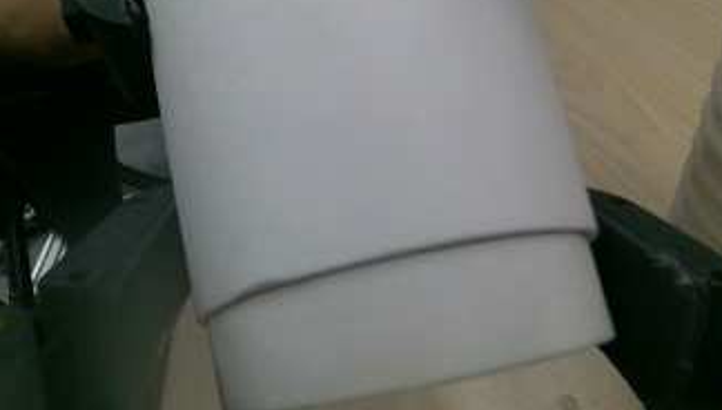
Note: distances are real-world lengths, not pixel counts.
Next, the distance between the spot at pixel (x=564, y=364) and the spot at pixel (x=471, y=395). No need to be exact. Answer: About 35 millimeters.
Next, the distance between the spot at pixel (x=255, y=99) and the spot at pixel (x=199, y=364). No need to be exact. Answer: About 174 millimeters.
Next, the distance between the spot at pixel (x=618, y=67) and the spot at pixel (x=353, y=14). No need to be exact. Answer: About 300 millimeters.
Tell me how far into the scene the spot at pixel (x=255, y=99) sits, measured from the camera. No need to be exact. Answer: About 60 millimeters.
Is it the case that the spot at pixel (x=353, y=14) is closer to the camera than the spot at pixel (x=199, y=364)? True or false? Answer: True.
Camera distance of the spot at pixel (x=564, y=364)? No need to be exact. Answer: About 179 millimeters.
